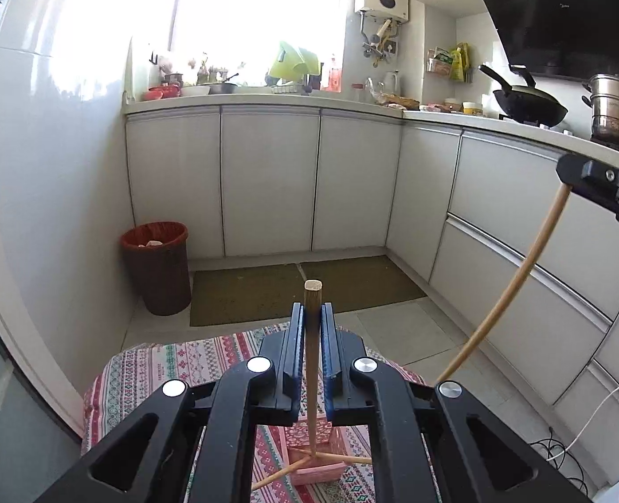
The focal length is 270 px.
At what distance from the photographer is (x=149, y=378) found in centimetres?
41.3

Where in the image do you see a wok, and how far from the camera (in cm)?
[530, 106], 64.0 cm

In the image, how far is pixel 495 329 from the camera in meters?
0.746

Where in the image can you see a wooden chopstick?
(313, 355)

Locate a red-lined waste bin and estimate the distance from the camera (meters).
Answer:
[157, 266], 0.850 meters

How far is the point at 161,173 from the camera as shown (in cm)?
96.8

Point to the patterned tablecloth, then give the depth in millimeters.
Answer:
(146,381), 405 millimeters

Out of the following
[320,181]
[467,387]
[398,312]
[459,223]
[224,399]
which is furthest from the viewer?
[320,181]

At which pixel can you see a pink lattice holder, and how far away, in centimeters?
(315, 457), 25.2 centimeters

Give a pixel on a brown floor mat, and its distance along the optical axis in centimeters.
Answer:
(274,292), 115.0 centimeters

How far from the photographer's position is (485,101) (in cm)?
113.5

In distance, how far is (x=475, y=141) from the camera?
0.759 m

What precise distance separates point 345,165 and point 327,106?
278 millimetres

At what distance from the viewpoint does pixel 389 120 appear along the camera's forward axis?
3.689 ft

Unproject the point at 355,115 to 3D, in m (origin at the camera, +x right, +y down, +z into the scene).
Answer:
(0.200, -0.592, 1.078)

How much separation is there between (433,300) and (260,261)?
830 mm

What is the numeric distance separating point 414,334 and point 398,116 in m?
0.949

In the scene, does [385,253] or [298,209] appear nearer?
[298,209]

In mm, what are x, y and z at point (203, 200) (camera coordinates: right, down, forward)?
(-445, -212, 1072)

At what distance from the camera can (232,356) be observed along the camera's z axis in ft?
1.602

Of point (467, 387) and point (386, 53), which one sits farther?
point (386, 53)

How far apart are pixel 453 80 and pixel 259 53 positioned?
4.008 ft

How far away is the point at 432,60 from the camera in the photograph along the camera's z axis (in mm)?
1176
